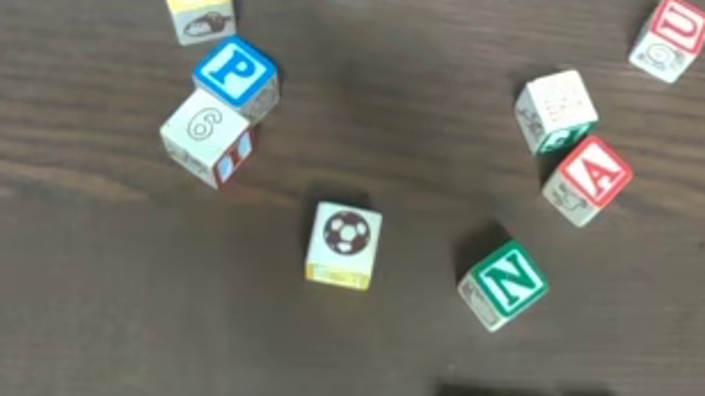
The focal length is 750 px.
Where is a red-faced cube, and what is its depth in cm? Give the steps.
Location: (591, 177)
Endpoints: (561, 209), (612, 153)
Apparent span = √((612 − 561)² + (209 − 153)²) = 76 px
True span ≈ 3.8 cm
Depth = focal length × true span / apparent span = 750 × 3.8 / 76 = 37.5 cm
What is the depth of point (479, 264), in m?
0.348
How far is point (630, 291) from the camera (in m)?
0.390
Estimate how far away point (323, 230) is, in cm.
33.8
